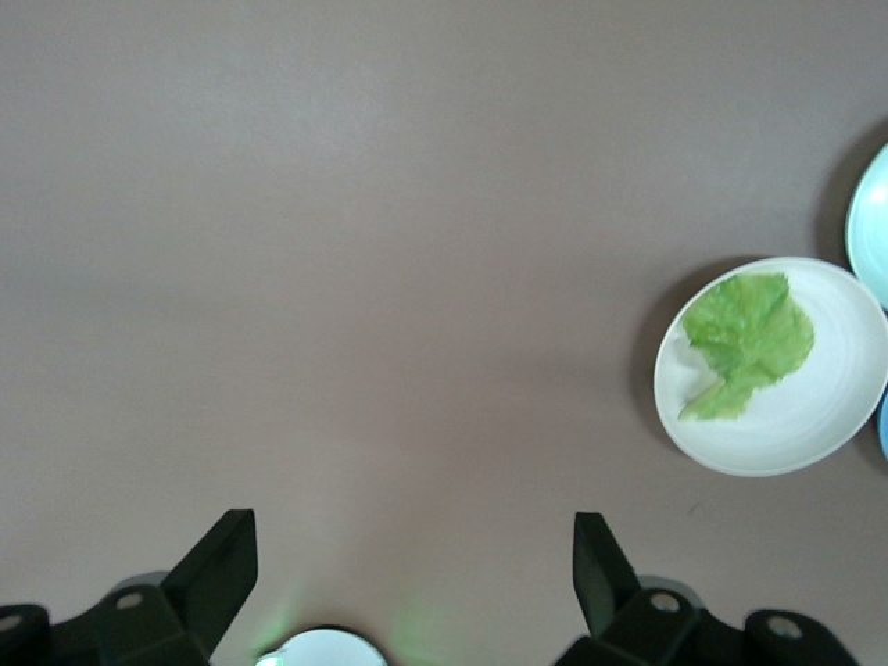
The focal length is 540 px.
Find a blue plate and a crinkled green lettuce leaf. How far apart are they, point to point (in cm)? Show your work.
Blue plate: at (867, 214), depth ≈ 49.6 cm
Crinkled green lettuce leaf: at (747, 326), depth ≈ 52.4 cm
Gap in the image plane ≈ 14.2 cm
Depth gap = 52.4 − 49.6 = 2.8 cm
Distance = √(gap in the image plane² + depth gap²) = √(14.2² + 2.8²) = 14.5 cm
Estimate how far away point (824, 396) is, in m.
0.542
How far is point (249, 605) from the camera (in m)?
0.670
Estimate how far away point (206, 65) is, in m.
0.500
